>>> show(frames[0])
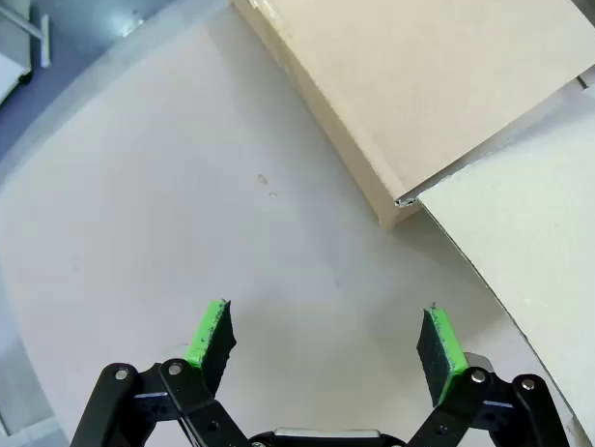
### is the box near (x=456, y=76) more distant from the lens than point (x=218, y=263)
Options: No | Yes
No

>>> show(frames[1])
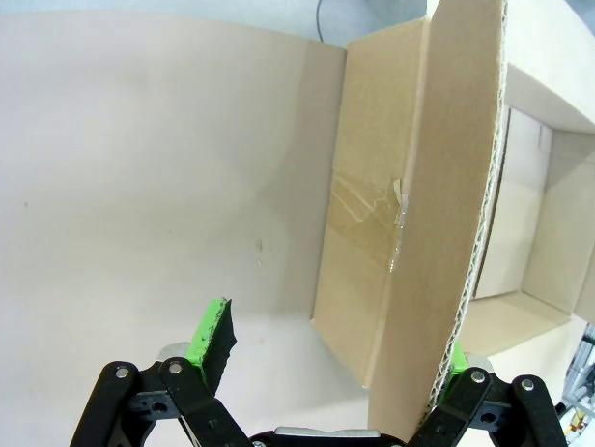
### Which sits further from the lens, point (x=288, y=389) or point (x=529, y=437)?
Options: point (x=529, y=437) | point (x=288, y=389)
point (x=288, y=389)

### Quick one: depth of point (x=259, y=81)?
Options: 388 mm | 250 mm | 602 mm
250 mm

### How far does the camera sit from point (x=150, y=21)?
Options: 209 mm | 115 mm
209 mm

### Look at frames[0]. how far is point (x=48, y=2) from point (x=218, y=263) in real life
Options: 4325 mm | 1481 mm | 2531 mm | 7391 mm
2531 mm

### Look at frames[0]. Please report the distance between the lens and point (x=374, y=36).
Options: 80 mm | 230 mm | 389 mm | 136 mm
136 mm

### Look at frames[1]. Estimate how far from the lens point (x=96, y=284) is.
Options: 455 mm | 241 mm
241 mm

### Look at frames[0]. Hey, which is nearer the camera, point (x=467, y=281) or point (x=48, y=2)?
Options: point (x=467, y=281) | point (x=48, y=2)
point (x=467, y=281)

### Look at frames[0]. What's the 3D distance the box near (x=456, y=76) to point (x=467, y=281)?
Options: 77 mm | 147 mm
147 mm

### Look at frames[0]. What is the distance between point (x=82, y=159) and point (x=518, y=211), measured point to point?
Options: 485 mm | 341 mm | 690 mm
341 mm

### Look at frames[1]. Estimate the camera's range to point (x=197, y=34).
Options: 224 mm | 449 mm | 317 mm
224 mm

